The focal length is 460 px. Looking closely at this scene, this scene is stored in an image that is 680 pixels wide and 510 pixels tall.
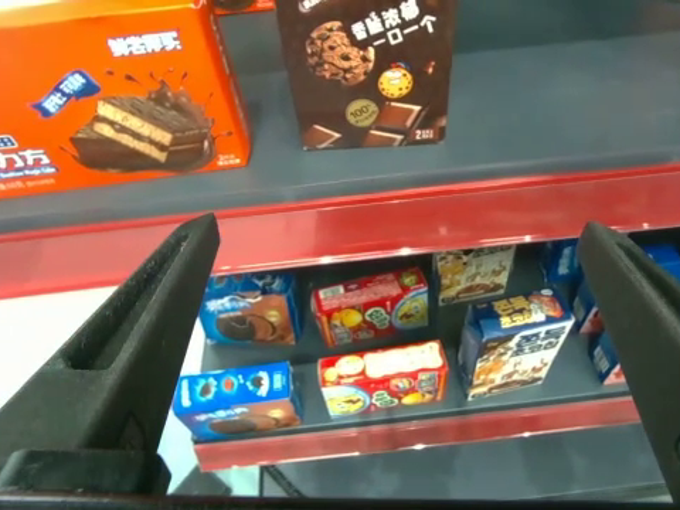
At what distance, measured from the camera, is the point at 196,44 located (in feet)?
0.695

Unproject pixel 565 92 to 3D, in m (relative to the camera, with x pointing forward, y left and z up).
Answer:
(0.292, -0.145, 0.104)

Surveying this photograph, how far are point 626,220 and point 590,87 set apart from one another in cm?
9.4

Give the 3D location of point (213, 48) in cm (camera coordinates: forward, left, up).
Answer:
(21.7, 5.8, 9.4)

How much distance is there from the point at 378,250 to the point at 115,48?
0.525 ft

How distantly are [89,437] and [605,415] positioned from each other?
0.601 m

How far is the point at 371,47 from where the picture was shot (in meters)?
0.220

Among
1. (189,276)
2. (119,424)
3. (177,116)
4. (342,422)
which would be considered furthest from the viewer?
(342,422)

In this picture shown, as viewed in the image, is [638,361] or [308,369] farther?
[308,369]

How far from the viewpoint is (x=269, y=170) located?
0.259 metres

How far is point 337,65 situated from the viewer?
0.227 m

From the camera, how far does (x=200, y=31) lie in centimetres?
20.8

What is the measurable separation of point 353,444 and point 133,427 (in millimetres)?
503

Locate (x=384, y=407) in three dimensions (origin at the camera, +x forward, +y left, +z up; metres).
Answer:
(0.537, -0.052, -0.176)

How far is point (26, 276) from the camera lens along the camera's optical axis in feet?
0.884

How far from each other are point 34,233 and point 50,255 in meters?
0.014

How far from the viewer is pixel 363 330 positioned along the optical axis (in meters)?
0.589

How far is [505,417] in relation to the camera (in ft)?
1.746

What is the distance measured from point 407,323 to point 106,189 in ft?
1.338

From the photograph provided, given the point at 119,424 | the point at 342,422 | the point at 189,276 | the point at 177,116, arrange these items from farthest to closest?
the point at 342,422 > the point at 177,116 > the point at 189,276 > the point at 119,424

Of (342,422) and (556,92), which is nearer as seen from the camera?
(556,92)

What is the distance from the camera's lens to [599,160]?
0.833 feet
